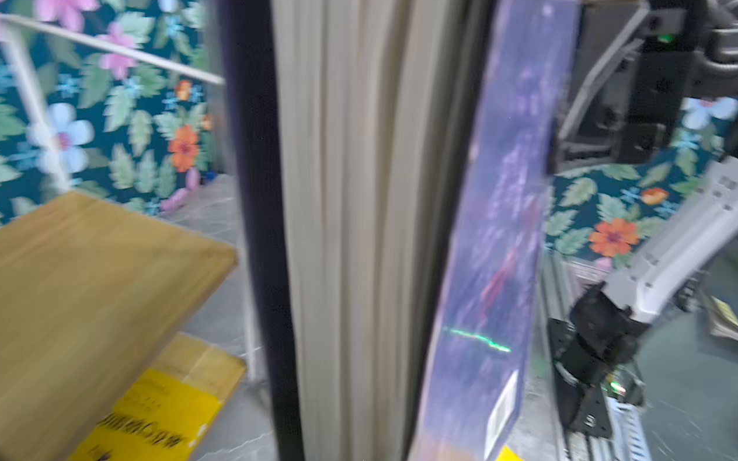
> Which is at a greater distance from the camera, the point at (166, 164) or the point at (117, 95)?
point at (166, 164)
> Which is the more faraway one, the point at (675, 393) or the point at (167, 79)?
point at (167, 79)
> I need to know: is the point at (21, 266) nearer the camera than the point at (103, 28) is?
Yes
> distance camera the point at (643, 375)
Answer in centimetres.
61.9
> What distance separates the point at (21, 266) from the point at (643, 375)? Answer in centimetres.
82.1
